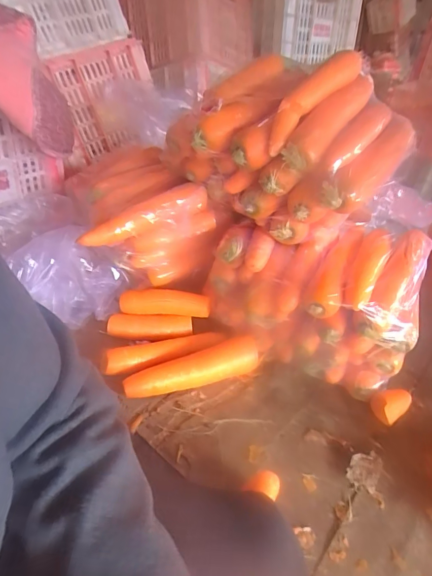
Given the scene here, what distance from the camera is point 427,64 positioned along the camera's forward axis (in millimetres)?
2202

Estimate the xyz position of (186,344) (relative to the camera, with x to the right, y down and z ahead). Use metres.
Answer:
(-0.050, 0.096, 0.648)

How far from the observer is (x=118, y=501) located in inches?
10.27

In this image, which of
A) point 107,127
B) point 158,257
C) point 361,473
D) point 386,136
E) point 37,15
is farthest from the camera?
point 107,127

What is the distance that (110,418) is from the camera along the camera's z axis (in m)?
0.31

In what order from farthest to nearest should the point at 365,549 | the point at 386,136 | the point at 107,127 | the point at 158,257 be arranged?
the point at 107,127 > the point at 158,257 > the point at 386,136 > the point at 365,549

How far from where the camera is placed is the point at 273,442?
0.56m

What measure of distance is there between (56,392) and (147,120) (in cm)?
79.2

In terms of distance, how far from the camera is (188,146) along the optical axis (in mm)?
602

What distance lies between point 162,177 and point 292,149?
11.28 inches

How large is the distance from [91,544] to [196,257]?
0.52 m

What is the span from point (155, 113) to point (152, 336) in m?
0.56

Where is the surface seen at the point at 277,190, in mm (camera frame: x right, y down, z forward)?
(91, -144, 564)

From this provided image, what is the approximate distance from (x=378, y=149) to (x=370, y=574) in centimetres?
54.6

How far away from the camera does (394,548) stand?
0.46 m

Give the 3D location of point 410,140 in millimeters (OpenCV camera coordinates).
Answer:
(286, -216, 564)

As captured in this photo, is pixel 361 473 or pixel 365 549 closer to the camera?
pixel 365 549

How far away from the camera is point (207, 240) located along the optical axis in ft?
2.28

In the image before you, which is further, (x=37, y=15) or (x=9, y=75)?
(x=37, y=15)

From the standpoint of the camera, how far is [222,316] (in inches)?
25.72

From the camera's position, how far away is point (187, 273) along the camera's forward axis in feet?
2.32

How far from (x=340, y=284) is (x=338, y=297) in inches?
0.78

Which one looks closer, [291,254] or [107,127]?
[291,254]
